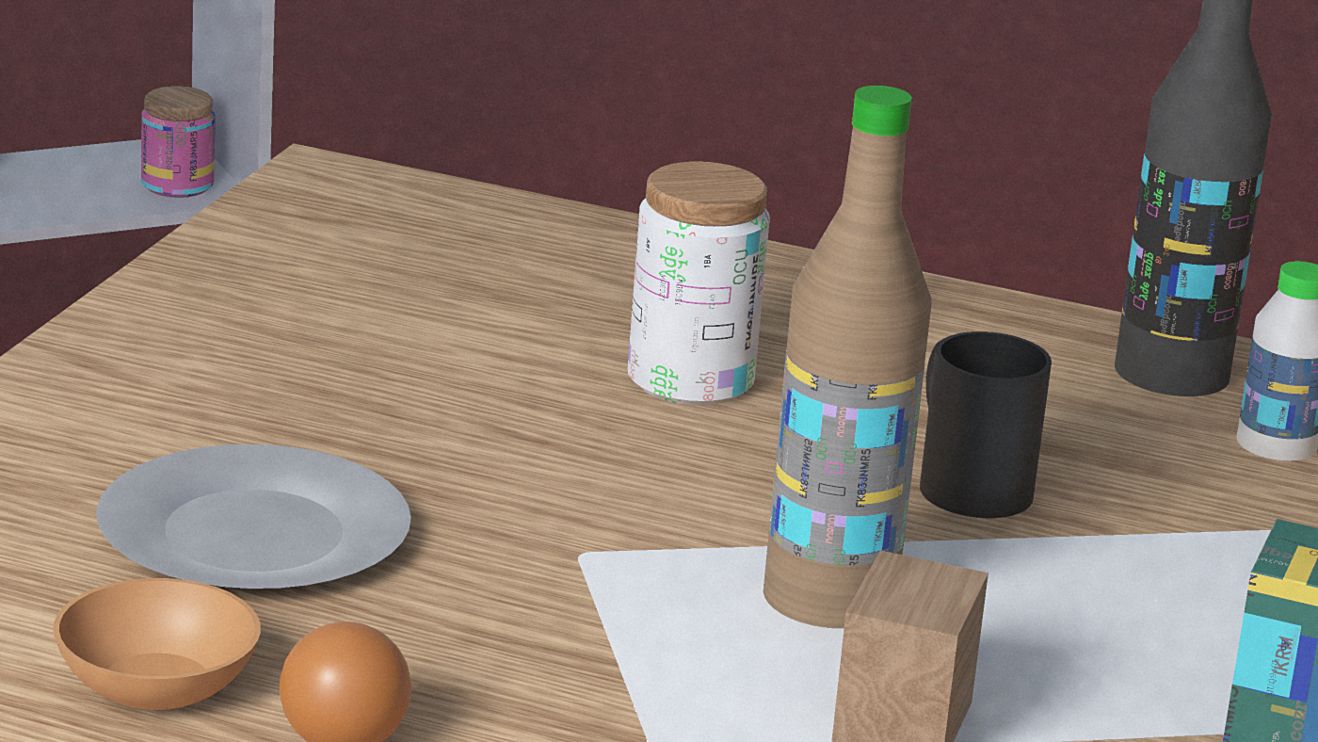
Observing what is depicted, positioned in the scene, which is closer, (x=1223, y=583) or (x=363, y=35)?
(x=1223, y=583)

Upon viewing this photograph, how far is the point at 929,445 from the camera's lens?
2022 mm

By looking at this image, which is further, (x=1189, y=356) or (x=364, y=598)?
(x=1189, y=356)

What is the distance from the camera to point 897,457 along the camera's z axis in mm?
1845

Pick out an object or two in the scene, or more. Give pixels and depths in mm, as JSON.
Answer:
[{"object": "jar", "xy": [699, 282], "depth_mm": 2087}, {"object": "bottle", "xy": [850, 383], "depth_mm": 1815}]

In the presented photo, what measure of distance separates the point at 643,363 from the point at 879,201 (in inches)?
14.37

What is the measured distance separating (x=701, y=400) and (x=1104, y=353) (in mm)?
300

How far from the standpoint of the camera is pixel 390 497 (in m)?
1.954

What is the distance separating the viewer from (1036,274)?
4503mm

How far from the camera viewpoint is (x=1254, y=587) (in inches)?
66.00

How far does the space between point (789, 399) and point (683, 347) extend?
270 millimetres

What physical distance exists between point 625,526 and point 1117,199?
290.3 cm

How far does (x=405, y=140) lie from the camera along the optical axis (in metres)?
4.781

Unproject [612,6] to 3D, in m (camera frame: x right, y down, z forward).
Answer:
(-0.074, -0.581, 5.384)

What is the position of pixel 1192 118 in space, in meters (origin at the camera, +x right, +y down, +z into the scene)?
(0.335, -0.159, 2.121)

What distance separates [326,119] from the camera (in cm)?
483.5

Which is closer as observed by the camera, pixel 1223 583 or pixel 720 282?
pixel 1223 583

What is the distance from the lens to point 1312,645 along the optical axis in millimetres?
1677
